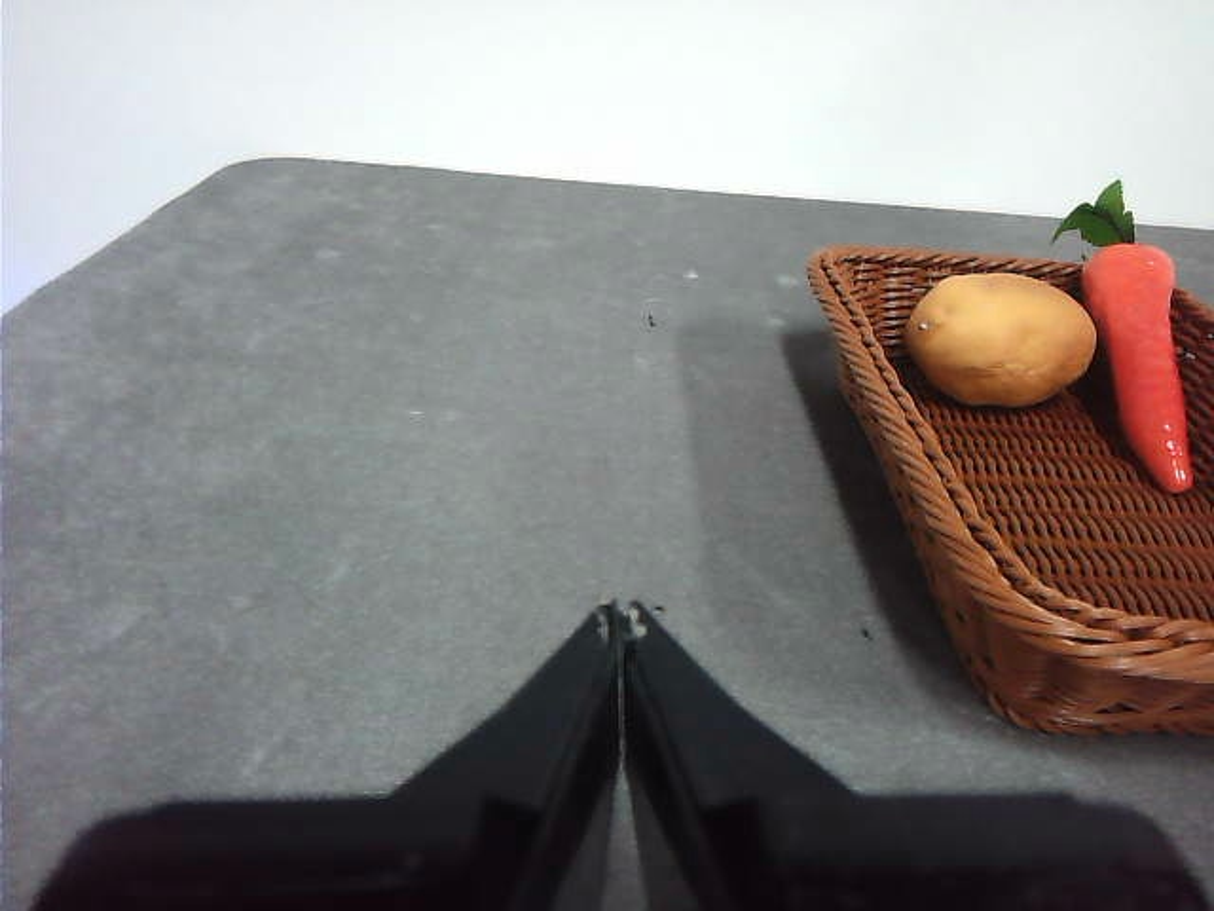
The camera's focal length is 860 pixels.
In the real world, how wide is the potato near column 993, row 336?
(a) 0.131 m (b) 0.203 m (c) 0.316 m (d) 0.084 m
(d) 0.084 m
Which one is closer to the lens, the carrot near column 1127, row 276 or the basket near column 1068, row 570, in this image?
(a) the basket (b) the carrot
(a) the basket
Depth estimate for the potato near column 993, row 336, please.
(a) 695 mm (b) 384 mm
(b) 384 mm
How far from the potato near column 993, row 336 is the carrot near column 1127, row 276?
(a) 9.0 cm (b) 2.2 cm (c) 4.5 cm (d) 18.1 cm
(a) 9.0 cm
